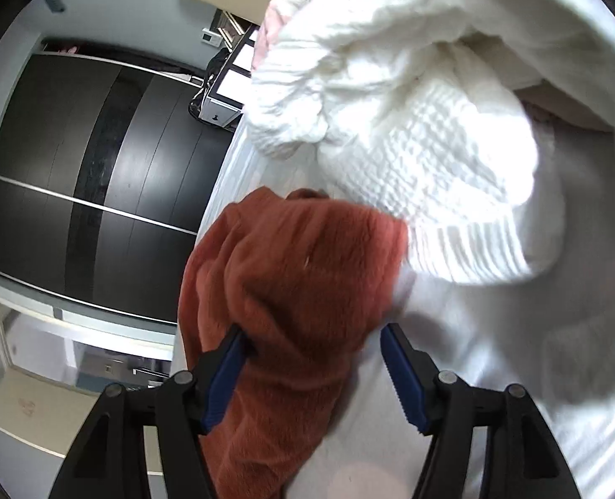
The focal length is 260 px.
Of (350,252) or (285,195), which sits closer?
(350,252)

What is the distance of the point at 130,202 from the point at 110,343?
1138 millimetres

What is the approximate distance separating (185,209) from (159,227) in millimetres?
211

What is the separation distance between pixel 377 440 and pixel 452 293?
96mm

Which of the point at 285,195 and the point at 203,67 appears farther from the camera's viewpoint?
the point at 203,67

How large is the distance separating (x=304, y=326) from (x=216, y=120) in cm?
129.3

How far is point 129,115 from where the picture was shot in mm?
1186

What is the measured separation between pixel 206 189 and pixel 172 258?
1.714 ft

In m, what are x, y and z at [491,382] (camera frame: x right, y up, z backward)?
(0.084, -0.060, -0.082)

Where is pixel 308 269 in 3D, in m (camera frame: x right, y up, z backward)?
(0.000, -0.009, -0.114)

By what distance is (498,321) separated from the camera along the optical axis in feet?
0.296

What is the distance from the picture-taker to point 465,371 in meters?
0.095

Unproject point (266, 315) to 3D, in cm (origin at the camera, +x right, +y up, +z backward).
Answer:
(-1.9, -3.0, -11.3)

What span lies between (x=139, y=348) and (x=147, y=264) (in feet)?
2.400

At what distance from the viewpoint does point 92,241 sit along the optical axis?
1.298 m

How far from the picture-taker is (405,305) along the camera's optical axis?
136mm

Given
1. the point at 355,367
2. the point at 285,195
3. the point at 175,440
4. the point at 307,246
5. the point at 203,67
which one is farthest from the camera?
the point at 203,67

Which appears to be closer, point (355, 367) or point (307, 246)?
point (307, 246)

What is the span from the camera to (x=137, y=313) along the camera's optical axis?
1.585 meters

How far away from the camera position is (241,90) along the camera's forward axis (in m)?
0.799

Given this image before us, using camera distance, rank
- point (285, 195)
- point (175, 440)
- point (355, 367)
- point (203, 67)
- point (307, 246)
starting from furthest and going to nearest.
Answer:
point (203, 67) → point (285, 195) → point (355, 367) → point (307, 246) → point (175, 440)

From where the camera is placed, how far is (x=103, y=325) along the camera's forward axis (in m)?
1.462

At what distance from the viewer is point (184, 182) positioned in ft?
4.829
